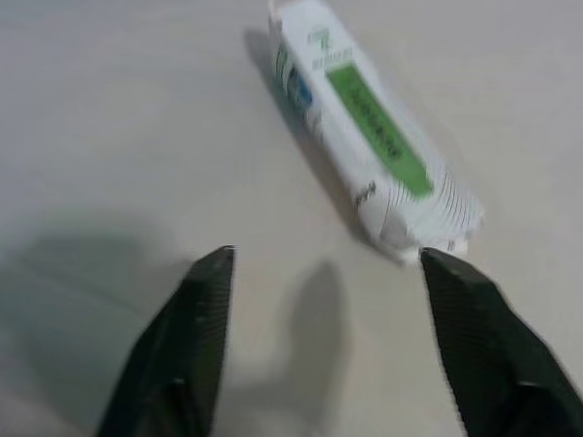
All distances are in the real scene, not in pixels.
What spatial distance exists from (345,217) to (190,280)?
11.3 centimetres

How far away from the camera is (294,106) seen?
212mm

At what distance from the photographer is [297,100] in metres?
0.20

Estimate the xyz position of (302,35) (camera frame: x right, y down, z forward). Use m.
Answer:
(0.005, -0.091, 0.197)

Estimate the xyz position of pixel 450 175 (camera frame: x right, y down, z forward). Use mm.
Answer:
(70, -19, 175)

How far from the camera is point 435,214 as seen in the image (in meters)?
0.16

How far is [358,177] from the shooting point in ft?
0.55

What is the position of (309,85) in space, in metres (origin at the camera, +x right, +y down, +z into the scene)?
(0.009, -0.064, 0.189)

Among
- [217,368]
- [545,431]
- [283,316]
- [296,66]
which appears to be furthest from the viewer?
[296,66]

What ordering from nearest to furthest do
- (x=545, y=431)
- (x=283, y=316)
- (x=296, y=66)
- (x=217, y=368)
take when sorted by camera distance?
(x=545, y=431)
(x=217, y=368)
(x=283, y=316)
(x=296, y=66)

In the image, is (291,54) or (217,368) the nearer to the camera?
(217,368)

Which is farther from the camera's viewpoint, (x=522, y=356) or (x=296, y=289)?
(x=296, y=289)

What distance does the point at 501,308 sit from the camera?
7.7 centimetres

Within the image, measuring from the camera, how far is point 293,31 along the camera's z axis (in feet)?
0.65

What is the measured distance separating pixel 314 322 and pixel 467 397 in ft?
0.28

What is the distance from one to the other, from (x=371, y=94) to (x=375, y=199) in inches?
2.17

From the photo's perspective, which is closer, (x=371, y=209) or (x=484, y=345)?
(x=484, y=345)

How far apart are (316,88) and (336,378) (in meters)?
0.13

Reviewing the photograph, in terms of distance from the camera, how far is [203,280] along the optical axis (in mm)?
86

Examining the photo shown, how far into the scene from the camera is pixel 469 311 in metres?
0.08

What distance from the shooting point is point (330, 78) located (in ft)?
0.62

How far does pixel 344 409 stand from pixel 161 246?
0.10m
